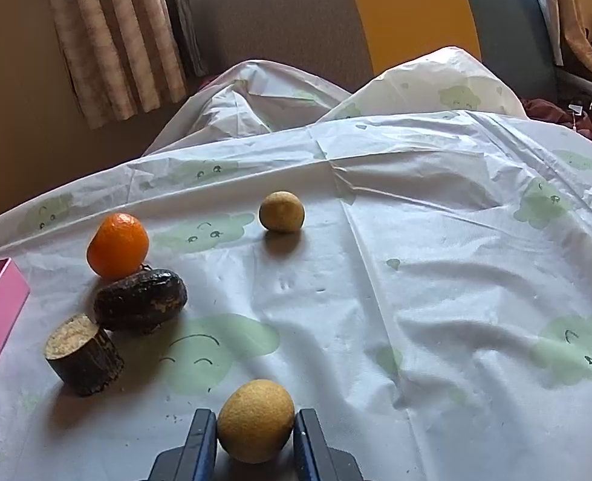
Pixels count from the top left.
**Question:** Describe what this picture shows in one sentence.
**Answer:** A gripper holds a round tan fruit above a white sheet with green cartoon clouds, where another tan fruit, an orange fruit and two dark pieces of food are lying.

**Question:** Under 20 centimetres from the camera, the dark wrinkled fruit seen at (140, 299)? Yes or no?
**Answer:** yes

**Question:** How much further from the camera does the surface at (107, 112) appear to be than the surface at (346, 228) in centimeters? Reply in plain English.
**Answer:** 71.4 centimetres farther.

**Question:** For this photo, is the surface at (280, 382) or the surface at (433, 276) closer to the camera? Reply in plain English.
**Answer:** The surface at (280, 382).

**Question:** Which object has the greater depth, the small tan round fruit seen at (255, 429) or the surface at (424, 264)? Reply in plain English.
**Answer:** It's the surface at (424, 264).

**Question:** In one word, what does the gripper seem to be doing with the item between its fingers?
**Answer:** Grasping

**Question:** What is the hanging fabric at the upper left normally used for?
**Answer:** Covering a window

